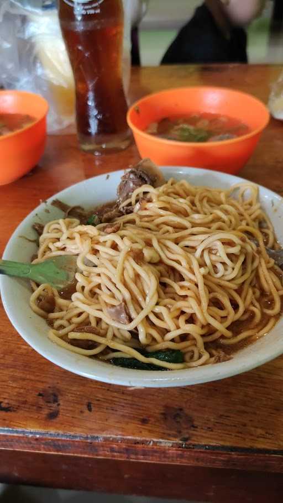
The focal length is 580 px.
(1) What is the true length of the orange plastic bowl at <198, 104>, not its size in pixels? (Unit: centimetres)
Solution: That's around 12.1 centimeters.
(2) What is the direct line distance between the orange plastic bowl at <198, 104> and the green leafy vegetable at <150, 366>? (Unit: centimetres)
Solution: approx 29.7 centimeters
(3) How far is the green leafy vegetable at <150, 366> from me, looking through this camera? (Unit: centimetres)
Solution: Maybe 36.7 centimeters.
